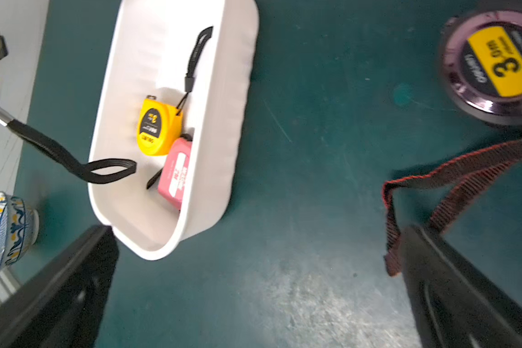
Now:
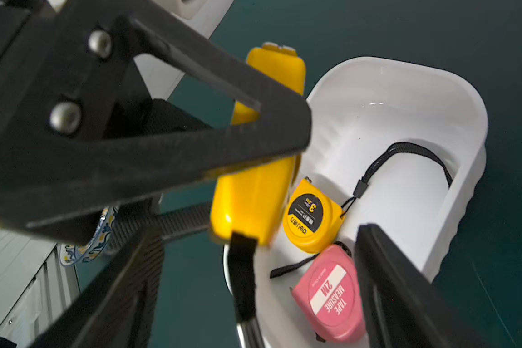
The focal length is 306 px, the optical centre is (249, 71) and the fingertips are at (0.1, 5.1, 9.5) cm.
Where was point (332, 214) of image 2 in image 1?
[168, 116]
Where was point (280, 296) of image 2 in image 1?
[154, 197]
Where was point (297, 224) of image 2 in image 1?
[147, 138]
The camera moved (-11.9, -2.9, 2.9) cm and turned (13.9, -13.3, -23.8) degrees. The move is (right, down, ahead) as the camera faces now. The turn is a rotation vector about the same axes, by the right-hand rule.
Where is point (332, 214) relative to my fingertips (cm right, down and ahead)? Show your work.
Match in image 1: (168, 116)
Lens distortion: small
Without the rotation = (168, 116) rotated by (-13.9, 13.3, 23.8) degrees = (210, 167)
Parallax in x = 210 − 332 = -122 px
Pixels from centre = 210 − 249 = -39 px
Depth = (focal length × move right − pixels from centre × move ahead) / parallax = (306 × (-11.9) − (-39) × 2.9) / (-122) = (-3641.4 − (-113.1)) / (-122) = -3528.3 / (-122) = 28.9 cm
Right of the camera ≈ 7.8 cm
Down from the camera ≈ 12.6 cm
Offset = (right, down, depth) − fingertips = (7.8, 12.6, 28.9) − (0.1, 5.1, 9.5) = (7.7, 7.5, 19.4) cm
Between the fingers? no
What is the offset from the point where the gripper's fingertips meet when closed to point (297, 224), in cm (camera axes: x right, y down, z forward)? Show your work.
Match in image 1: (147, 138)
Lens distortion: small
Without the rotation = (147, 138) rotated by (-13.9, 13.3, 23.8) degrees = (182, 179)
Parallax in x = 182 − 297 = -115 px
Pixels from centre = 182 − 249 = -67 px
Depth = (focal length × move right − pixels from centre × move ahead) / parallax = (306 × (-11.9) − (-67) × 2.9) / (-115) = (-3641.4 − (-194.3)) / (-115) = -3447.1 / (-115) = 30.0 cm
Right of the camera ≈ 4.7 cm
Down from the camera ≈ 14.0 cm
Offset = (right, down, depth) − fingertips = (4.7, 14.0, 30.0) − (0.1, 5.1, 9.5) = (4.6, 8.9, 20.5) cm
Between the fingers? no
